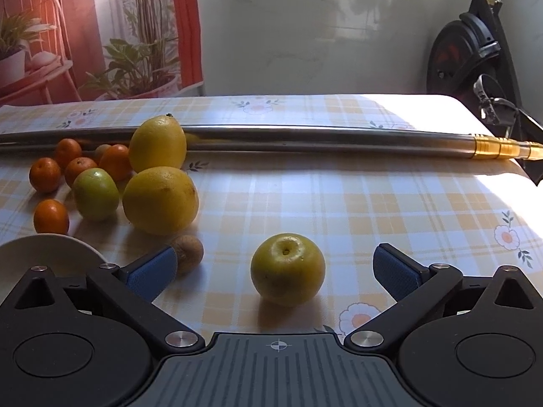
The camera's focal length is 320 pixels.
Q: Camera stays still; the exercise bike at (475, 55) moves. Right or left to be horizontally centred?
A: left
Q: Someone wants to drag the exercise bike at (475, 55) to the yellow-green round fruit at (288, 268). Do they drag it right or left in the picture?
A: left
Q: Does the yellow-green round fruit at (288, 268) measure under 2 centimetres across? Return a boolean.
A: false
